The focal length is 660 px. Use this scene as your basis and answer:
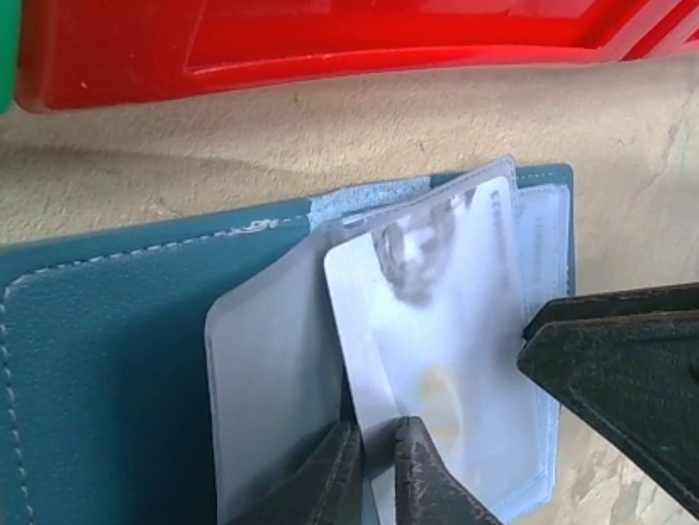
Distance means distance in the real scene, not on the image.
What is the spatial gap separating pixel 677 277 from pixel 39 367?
234 mm

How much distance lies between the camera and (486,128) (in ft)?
0.546

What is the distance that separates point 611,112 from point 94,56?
0.564 feet

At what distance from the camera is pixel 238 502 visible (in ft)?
0.407

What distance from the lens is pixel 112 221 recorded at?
4.42 inches

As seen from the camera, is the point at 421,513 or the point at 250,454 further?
the point at 250,454

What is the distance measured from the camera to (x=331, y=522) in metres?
0.085

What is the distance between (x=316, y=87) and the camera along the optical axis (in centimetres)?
13.3

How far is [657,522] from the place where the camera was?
0.939 feet

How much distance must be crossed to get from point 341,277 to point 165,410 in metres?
0.041

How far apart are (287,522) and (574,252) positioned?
0.428ft

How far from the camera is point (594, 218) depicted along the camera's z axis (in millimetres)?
205

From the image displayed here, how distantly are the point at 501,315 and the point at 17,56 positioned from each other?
0.122 m

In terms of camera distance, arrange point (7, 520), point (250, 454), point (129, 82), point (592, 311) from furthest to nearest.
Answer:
1. point (592, 311)
2. point (250, 454)
3. point (7, 520)
4. point (129, 82)

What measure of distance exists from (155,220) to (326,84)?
4.4 cm

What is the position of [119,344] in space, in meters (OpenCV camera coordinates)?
(-0.037, 0.013, 0.110)

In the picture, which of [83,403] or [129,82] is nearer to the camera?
[129,82]

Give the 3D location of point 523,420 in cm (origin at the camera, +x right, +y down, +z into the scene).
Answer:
(4.8, 4.4, 17.7)

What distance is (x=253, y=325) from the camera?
12.2cm

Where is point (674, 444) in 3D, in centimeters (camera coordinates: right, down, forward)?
(6.9, 3.8, 13.1)

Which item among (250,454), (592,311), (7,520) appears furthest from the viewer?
(592,311)

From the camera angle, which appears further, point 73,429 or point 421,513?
point 73,429

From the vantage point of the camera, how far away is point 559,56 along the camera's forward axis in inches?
5.00
